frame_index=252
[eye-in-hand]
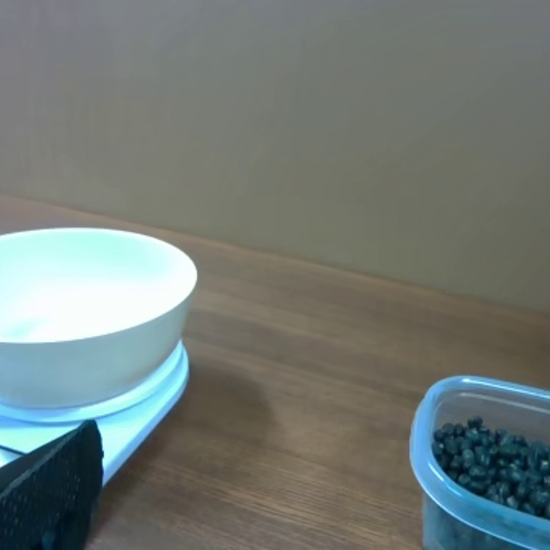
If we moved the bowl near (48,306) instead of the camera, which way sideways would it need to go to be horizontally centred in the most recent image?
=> right
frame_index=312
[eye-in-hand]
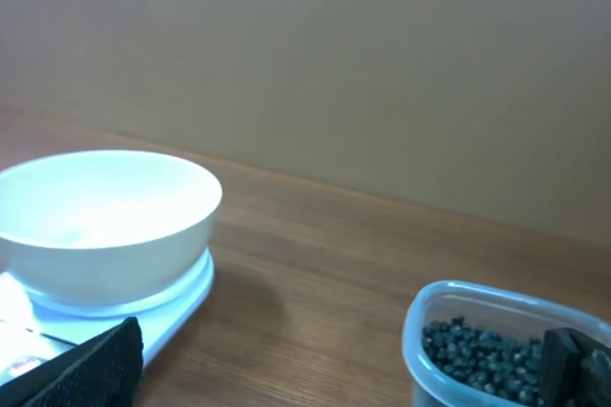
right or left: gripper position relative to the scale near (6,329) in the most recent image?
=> right
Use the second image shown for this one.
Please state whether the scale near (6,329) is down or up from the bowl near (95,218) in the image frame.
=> down
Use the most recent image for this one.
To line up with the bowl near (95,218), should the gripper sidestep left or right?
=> left
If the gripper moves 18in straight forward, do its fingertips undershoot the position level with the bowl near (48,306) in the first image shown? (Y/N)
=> N
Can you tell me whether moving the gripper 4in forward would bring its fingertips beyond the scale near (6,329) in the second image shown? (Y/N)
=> N
